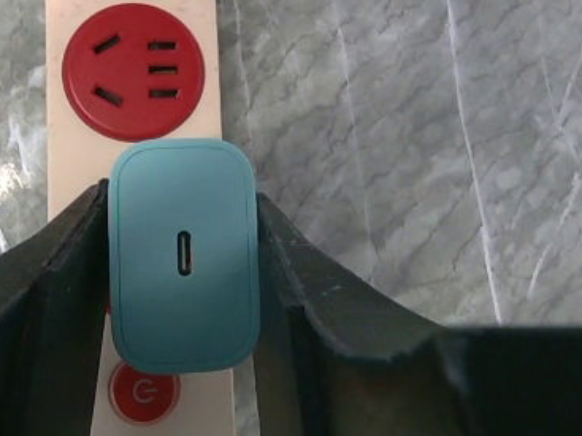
In top-left-origin pixel coordinates, would checking whether the y of the teal plug is below the y of the small red button seen at [143, 389] numerically return true?
=> Yes.
Moving your eyes downward from the top of the picture, which do you hit first: the teal plug or the small red button seen at [143, 389]?
=> The teal plug.
